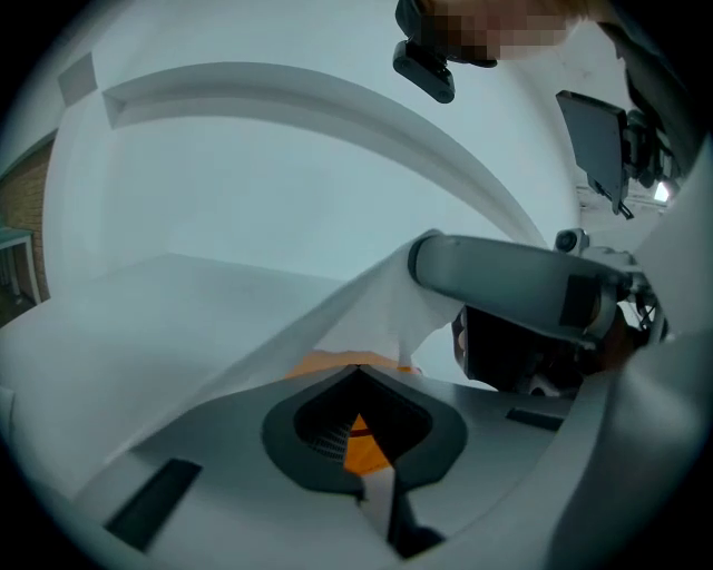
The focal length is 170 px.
how far away is the spot at (304, 220) from the camera in this shot
A) 0.64 m B) 1.19 m
A
how far away is the spot at (367, 251) from the camera in this shot
A) 0.18 m B) 0.48 m C) 0.30 m D) 0.77 m
D
how far away is the spot at (321, 287) from the camera in this shot
A) 0.64 m B) 0.39 m
A
how far away is the spot at (452, 150) from the camera in this shot
A) 0.64 m B) 2.18 m C) 1.18 m
A
